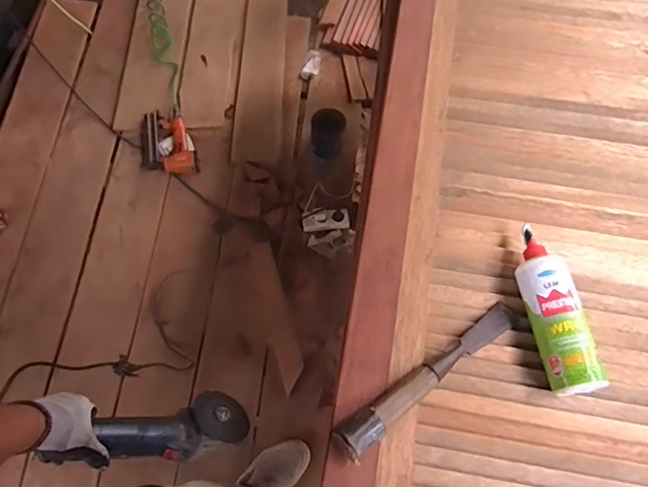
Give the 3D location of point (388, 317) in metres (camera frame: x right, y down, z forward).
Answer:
(0.090, 0.105, 0.715)

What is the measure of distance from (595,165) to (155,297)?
1141 millimetres

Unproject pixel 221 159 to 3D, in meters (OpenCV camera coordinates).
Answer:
(-0.333, -0.267, 1.650)

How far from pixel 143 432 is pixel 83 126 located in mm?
1319

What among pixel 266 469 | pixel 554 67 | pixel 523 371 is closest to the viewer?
pixel 523 371

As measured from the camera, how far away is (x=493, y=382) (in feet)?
2.27

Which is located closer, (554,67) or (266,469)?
(554,67)

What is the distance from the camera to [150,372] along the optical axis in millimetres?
1360

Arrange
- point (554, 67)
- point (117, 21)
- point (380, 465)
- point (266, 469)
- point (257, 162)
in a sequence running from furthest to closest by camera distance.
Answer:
1. point (117, 21)
2. point (257, 162)
3. point (266, 469)
4. point (554, 67)
5. point (380, 465)

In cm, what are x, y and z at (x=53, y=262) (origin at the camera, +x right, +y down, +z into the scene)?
(-82.5, 6.0, 151.4)

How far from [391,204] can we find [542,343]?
0.29 m

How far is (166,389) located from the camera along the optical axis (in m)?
1.35

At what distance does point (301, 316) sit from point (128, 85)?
1013mm

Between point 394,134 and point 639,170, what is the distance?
1.314 ft

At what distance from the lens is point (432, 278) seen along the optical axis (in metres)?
0.75

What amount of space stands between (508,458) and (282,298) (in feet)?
2.91

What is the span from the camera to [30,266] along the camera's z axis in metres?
1.51

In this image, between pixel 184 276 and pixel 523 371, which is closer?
pixel 523 371

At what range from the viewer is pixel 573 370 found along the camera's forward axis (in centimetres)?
64.1

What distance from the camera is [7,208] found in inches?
62.02

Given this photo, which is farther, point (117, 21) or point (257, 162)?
point (117, 21)

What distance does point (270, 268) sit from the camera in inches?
58.60

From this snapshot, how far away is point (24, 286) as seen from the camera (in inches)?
58.22
